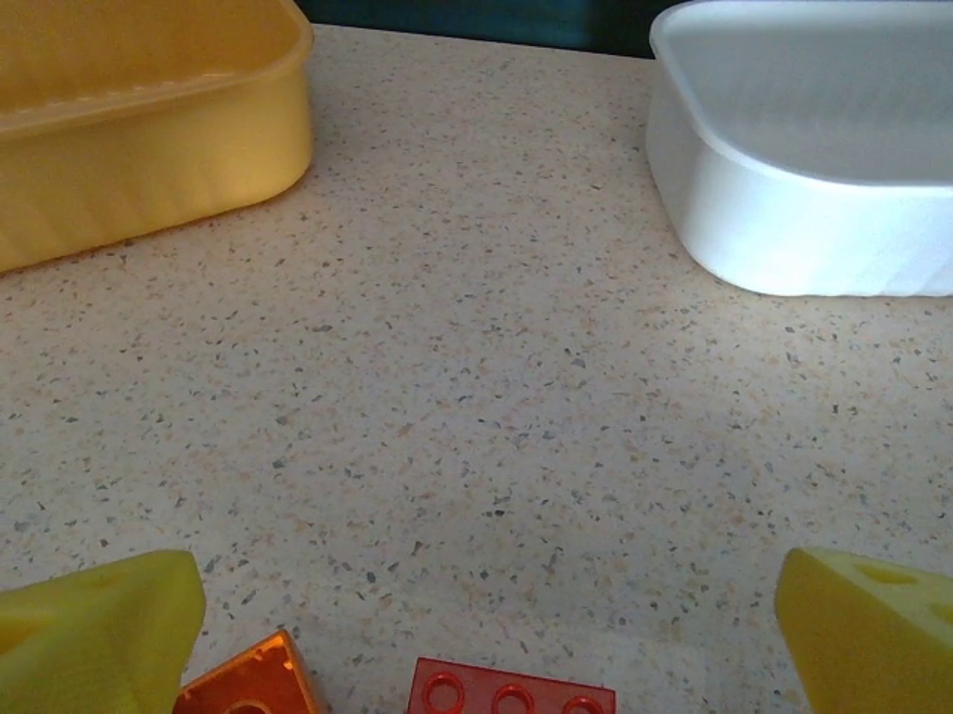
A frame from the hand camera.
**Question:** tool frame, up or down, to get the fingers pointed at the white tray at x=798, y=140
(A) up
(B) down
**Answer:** A

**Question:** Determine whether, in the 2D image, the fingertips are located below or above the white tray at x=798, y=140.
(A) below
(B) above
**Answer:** A

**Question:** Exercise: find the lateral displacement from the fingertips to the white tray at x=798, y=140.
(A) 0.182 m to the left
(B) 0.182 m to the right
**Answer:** B

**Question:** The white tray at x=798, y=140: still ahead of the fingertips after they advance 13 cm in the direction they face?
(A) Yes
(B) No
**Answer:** A

